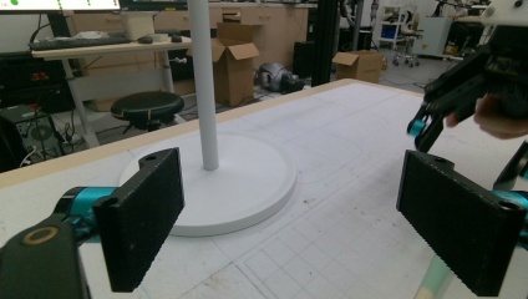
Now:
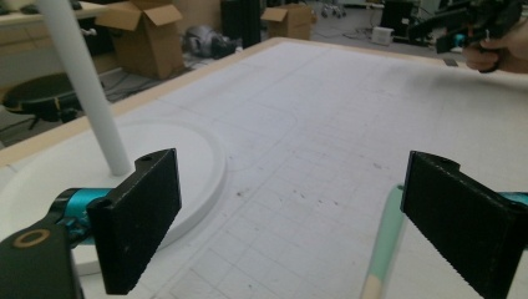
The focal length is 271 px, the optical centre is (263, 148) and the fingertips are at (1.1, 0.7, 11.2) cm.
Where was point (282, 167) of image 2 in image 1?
[345, 187]
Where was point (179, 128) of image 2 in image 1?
[258, 142]
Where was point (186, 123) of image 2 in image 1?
[263, 139]
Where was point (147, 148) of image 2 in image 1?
[231, 153]
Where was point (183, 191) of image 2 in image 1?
[259, 190]
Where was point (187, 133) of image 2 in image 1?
[264, 147]
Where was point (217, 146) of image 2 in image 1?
[289, 161]
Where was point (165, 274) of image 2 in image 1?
[240, 249]
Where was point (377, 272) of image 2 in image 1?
[430, 287]
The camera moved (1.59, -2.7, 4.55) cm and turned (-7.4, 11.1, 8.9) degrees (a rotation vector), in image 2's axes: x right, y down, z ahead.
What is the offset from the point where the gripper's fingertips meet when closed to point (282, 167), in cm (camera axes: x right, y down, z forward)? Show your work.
Same point in image 1: (345, 187)
Lens distortion: small
With the camera's turn undone = (345, 187) rotated by (7.4, -11.1, -8.9) degrees = (292, 142)
Parallax in y = 142 - 167 = -25 px
Pixels from centre = 142 - 148 = -6 px
Depth = (focal length * move down - pixels from centre * move ahead) / parallax = (271 * (-2.7) - (-6) * 4.55) / (-25) = (-731.7 - (-27.3)) / (-25) = -704.4 / (-25) = 28.2 cm
Right of the camera = (x - centre x) * depth / focal length = (282 - 263) * 28.2 / 271 = 2.0 cm
Down from the camera = (y - centre y) * depth / focal length = (167 - 148) * 28.2 / 271 = 2.0 cm
Offset = (right, down, depth) - fingertips = (2.0, 2.0, 28.2) - (1.1, 0.7, 11.2) = (0.9, 1.3, 17.0) cm
Is that point where the fingertips would close? no
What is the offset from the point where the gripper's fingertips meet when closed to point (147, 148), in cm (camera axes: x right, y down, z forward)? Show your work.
Same point in image 1: (231, 153)
Lens distortion: small
With the camera's turn undone = (231, 153) rotated by (7.4, -11.1, -8.9) degrees = (174, 127)
Parallax in x = 174 - 147 = 27 px
Pixels from centre = 174 - 263 = -89 px
Depth = (focal length * move right - pixels from centre * move ahead) / parallax = (271 * 1.59 - (-89) * 4.55) / 27 = (430.89 - (-404.95)) / 27 = 835.84 / 27 = 31.0 cm
Right of the camera = (x - centre x) * depth / focal length = (147 - 263) * 31.0 / 271 = -13.3 cm
Down from the camera = (y - centre y) * depth / focal length = (148 - 148) * 31.0 / 271 = 0.0 cm
Offset = (right, down, depth) - fingertips = (-13.3, 0.0, 31.0) - (1.1, 0.7, 11.2) = (-14.4, -0.7, 19.8) cm
Is that point where the fingertips would close? no
